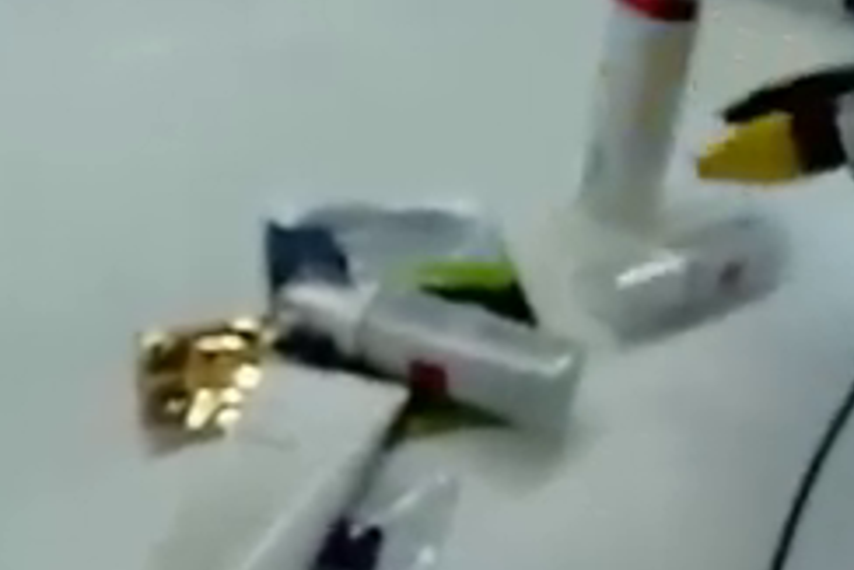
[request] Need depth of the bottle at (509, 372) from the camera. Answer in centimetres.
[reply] 26.9
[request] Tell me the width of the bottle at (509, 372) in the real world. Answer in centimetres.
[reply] 3.5
